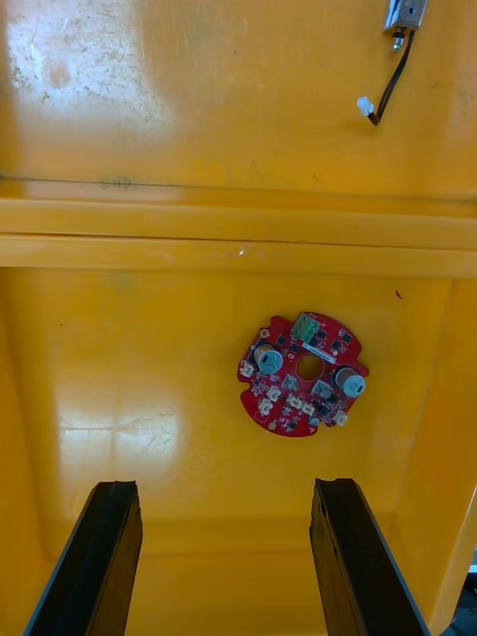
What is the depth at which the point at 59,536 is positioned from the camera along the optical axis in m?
0.323

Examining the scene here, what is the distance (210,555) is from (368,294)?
0.261 meters

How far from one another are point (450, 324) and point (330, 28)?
202 millimetres

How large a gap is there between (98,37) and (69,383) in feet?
0.695

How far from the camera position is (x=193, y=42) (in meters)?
0.208

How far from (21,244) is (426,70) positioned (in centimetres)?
23.8

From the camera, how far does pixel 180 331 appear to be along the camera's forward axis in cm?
26.4

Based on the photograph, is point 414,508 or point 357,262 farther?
point 414,508

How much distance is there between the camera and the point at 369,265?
190mm

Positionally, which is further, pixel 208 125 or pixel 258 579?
pixel 258 579

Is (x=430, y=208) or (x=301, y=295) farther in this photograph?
(x=301, y=295)

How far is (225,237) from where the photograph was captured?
18.1cm

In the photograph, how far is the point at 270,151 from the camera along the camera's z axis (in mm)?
230

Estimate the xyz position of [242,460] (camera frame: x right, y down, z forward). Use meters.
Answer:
(0.011, 0.120, 0.306)

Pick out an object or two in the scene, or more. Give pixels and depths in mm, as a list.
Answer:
- yellow plastic bin (149, 120): 220 mm

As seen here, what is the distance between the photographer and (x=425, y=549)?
0.973 feet

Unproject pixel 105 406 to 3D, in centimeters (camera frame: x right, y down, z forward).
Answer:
(-8.9, 7.1, 28.1)

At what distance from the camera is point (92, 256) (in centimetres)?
18.1
